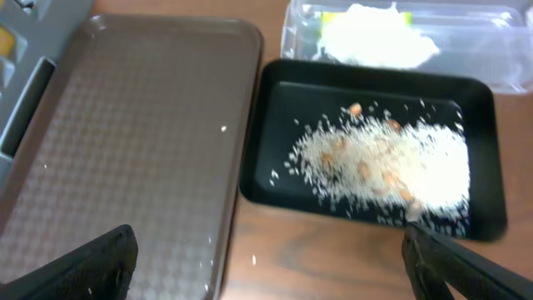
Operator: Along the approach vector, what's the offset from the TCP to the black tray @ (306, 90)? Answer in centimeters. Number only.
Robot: 30
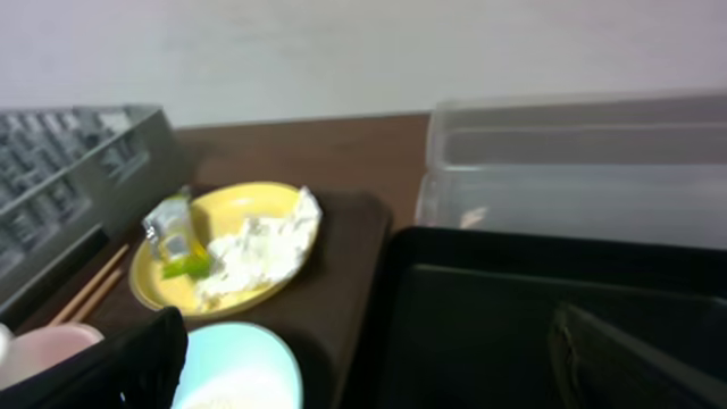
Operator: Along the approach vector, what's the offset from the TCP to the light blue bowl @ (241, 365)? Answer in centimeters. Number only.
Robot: 12
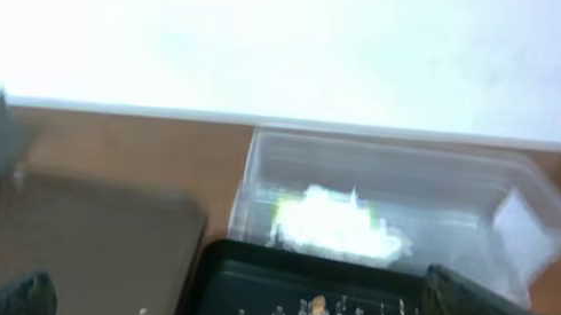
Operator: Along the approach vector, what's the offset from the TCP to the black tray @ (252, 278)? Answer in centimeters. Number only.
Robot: 24
